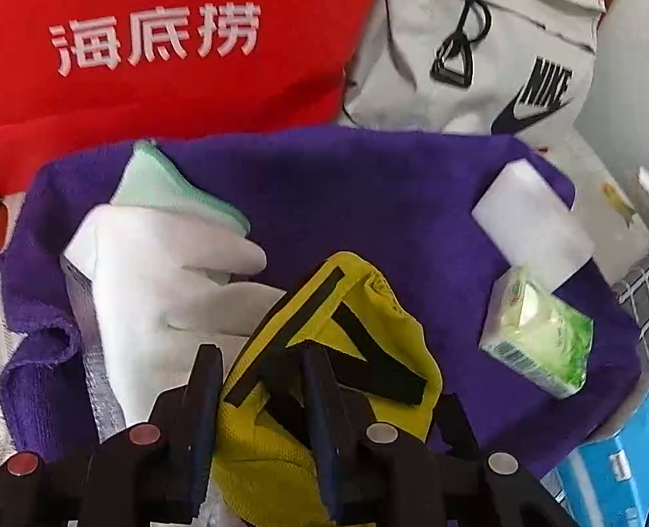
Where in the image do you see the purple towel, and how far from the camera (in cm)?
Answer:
[333, 179], 23.7 cm
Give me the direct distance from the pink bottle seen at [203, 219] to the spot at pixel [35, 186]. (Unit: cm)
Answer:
can't see any pink bottle
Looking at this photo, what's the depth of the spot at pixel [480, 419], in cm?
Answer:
19.3
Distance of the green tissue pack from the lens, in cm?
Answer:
19.8
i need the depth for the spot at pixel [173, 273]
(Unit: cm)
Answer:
13.5
